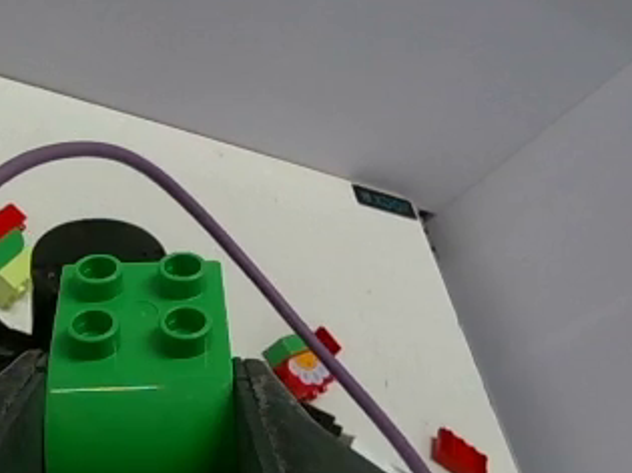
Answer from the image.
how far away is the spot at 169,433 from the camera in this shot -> 12.5 centimeters
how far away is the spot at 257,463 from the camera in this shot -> 9.9 centimeters
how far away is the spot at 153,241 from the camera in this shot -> 32.9 centimeters
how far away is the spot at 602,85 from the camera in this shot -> 101.4 centimeters
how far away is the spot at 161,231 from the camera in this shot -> 76.7 centimeters
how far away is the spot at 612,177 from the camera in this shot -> 97.8 centimeters
